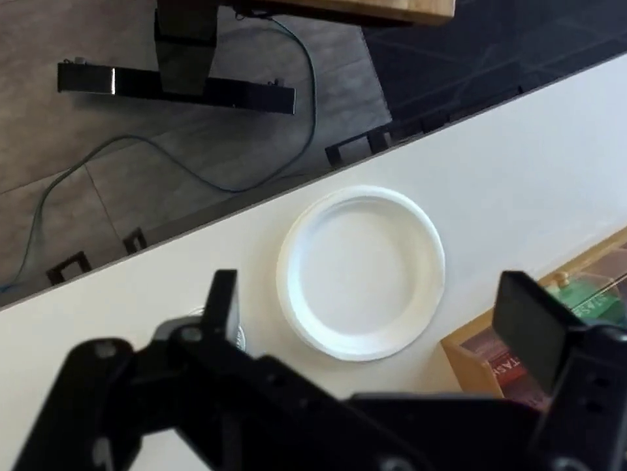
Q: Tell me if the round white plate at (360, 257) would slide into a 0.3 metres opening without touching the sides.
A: yes
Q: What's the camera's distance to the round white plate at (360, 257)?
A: Close to 620 millimetres.
